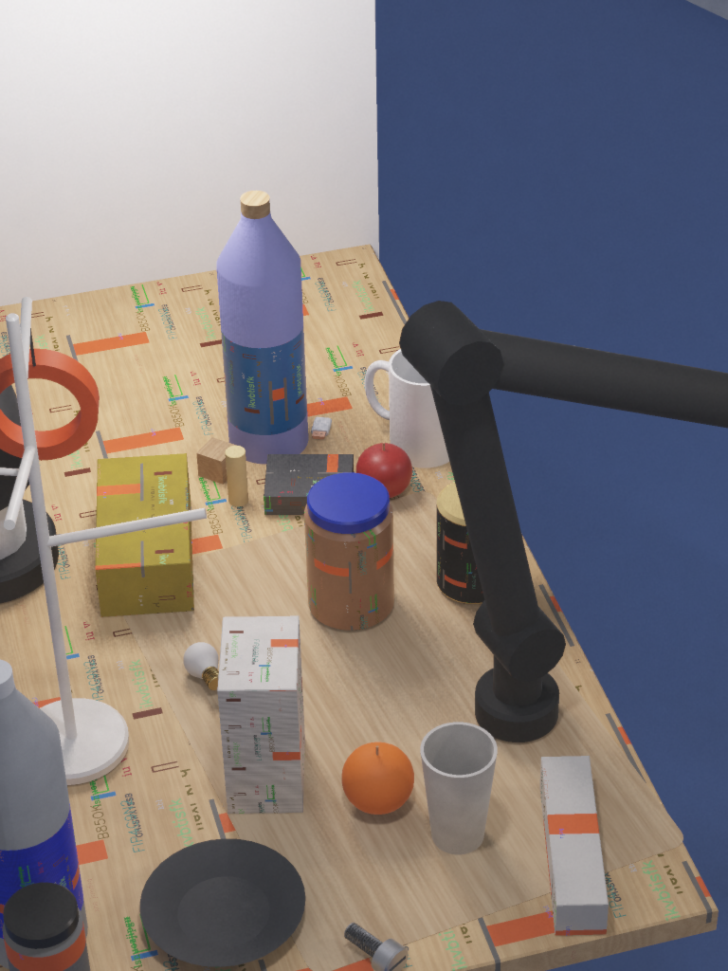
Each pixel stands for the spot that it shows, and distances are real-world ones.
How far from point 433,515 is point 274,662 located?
44.4 cm

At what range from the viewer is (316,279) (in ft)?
8.930

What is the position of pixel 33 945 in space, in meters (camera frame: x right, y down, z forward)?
(-0.258, 0.360, 1.752)

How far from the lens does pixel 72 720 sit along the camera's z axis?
208.7cm

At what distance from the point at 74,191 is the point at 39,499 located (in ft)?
2.591

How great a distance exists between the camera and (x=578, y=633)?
3600 millimetres

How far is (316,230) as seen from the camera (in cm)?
274.7

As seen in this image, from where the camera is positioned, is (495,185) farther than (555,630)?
Yes

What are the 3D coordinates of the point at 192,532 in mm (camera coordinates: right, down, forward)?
(-180, 49, 2354)

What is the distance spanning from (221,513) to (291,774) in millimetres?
442

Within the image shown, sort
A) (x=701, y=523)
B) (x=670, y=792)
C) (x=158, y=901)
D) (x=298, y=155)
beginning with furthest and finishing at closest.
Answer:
(x=701, y=523) → (x=670, y=792) → (x=298, y=155) → (x=158, y=901)

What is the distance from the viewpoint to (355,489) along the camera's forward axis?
218.0 centimetres

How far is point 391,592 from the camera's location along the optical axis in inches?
87.83

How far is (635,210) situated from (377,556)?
255.0cm

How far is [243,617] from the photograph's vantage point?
2016 mm

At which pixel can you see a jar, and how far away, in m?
[45,930], 1.752 m

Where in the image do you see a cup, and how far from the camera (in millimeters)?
(458,784), 1929 millimeters

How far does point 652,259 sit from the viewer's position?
174.89 inches

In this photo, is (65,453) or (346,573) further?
(346,573)
